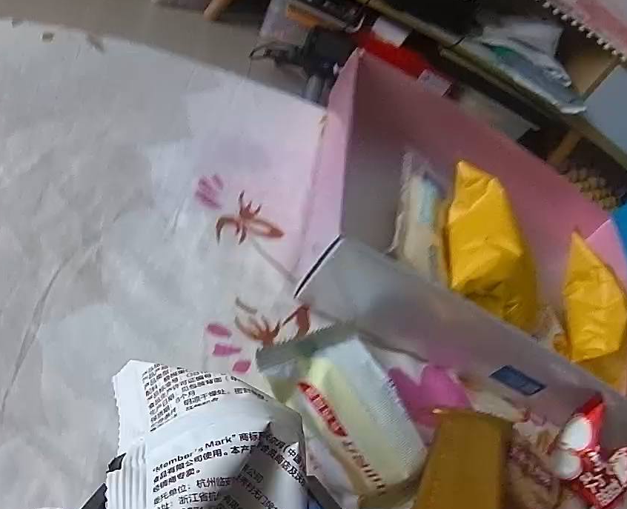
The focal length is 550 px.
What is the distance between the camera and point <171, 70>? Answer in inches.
13.2 inches.

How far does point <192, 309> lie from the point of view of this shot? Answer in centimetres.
23.1 centimetres.

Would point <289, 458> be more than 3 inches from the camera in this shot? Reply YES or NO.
YES.

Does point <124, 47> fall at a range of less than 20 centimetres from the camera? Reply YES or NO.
NO.

